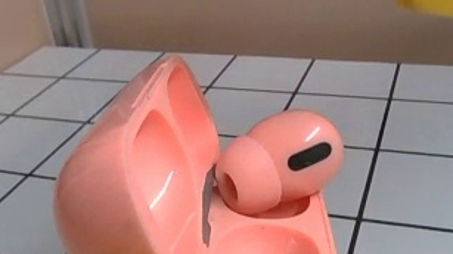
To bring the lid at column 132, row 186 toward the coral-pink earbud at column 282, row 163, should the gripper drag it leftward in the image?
No.
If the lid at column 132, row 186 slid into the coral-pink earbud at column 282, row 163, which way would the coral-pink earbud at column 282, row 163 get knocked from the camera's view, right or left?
Right.
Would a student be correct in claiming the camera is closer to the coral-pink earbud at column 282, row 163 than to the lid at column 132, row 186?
No.
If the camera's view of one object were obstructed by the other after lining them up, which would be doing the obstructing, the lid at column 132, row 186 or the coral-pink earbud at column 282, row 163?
The lid.
